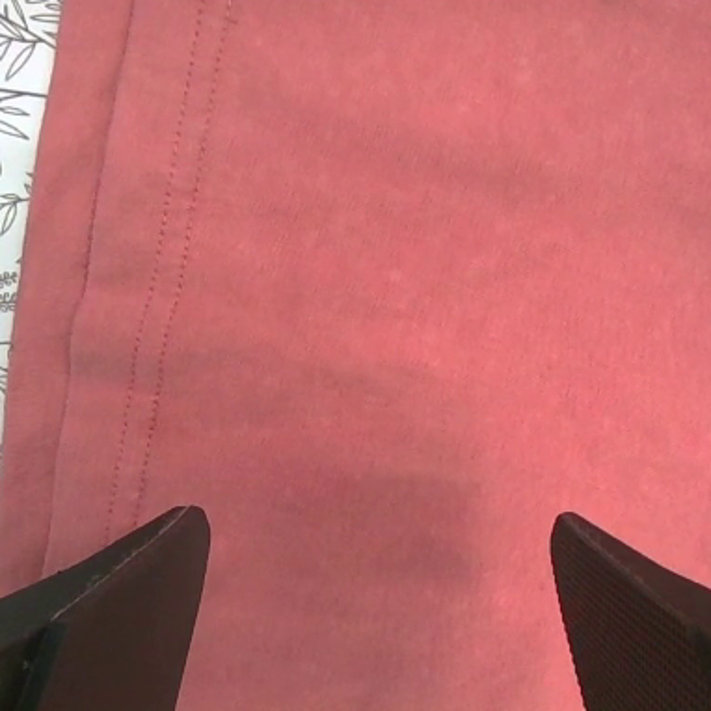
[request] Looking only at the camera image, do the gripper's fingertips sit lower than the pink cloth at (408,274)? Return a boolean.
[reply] True.
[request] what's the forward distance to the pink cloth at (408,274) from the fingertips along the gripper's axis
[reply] That'd be 6.2 centimetres.
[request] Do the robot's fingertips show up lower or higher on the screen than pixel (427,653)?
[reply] The robot's fingertips are higher in the photo.
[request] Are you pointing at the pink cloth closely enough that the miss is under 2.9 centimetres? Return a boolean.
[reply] true
